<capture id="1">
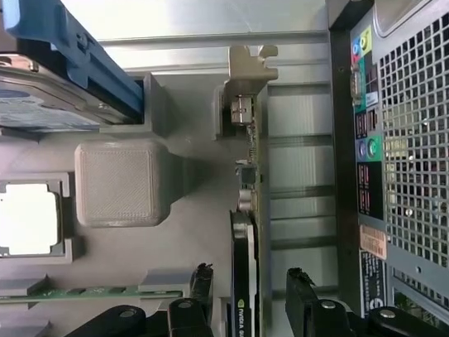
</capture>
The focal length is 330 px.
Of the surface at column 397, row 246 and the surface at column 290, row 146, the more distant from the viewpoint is the surface at column 290, row 146.
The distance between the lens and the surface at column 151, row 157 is 10.6 centimetres.
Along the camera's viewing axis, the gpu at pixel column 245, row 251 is 16.9 centimetres out.
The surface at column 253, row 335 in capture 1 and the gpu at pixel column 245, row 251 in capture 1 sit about 4.7 centimetres from each other.
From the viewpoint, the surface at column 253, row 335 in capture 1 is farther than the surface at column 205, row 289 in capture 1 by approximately 5.0 centimetres.
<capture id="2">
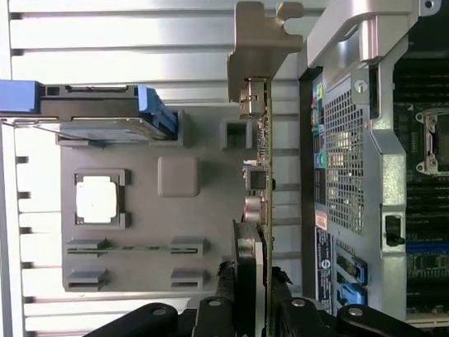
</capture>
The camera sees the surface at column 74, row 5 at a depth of 37.6 centimetres.
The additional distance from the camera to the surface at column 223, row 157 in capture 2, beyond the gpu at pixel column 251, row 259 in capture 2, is 23.5 centimetres.
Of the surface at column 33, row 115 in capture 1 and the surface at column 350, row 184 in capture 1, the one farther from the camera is the surface at column 350, row 184 in capture 1.
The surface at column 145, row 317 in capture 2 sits 9.4 centimetres from the camera.
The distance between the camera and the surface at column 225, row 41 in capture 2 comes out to 37.3 centimetres.
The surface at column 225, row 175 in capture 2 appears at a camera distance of 36.7 centimetres.
